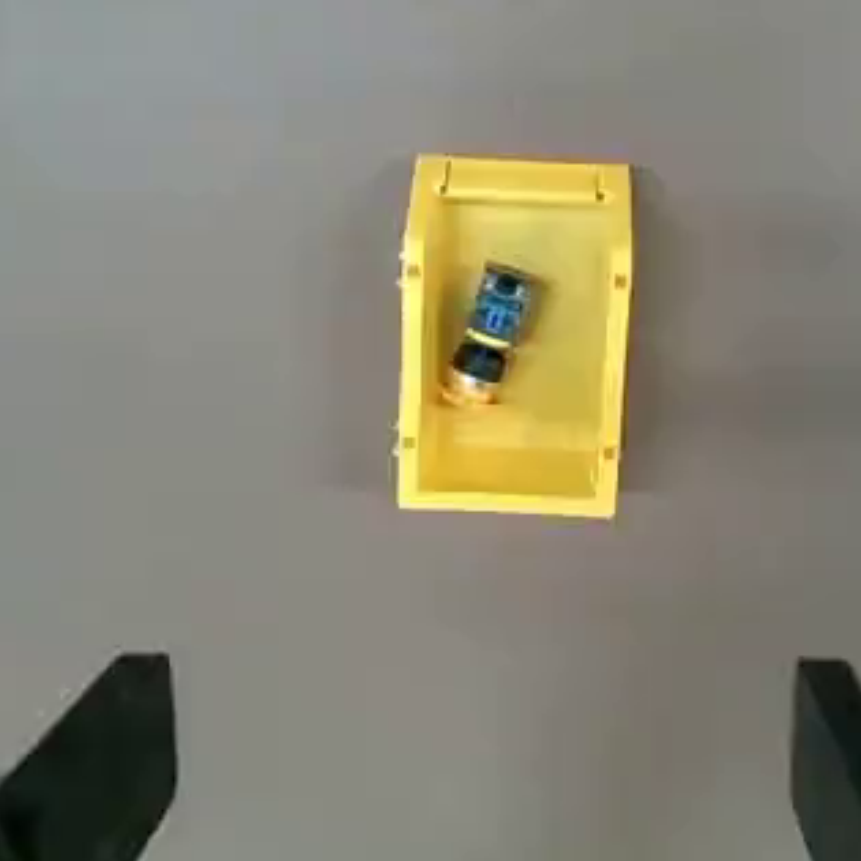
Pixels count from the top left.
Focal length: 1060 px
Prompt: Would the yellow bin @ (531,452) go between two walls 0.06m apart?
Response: nope

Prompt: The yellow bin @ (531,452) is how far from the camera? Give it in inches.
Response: roughly 23.9in

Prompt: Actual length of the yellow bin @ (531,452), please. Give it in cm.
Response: roughly 18.3cm

